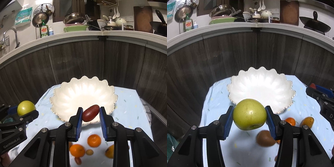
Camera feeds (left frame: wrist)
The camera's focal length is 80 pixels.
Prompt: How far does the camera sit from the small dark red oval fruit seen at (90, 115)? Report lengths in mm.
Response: The camera is 100 millimeters from the small dark red oval fruit seen at (90, 115).

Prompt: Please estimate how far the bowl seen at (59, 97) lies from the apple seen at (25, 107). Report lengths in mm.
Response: That's roughly 236 millimeters.

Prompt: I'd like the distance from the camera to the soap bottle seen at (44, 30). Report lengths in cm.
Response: 68.7 centimeters.

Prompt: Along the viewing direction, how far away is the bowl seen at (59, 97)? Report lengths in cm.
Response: Maybe 36.3 centimeters.

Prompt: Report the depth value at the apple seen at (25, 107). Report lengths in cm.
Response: 12.7 centimeters or so.

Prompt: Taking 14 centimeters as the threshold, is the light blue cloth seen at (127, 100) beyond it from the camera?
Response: Yes.

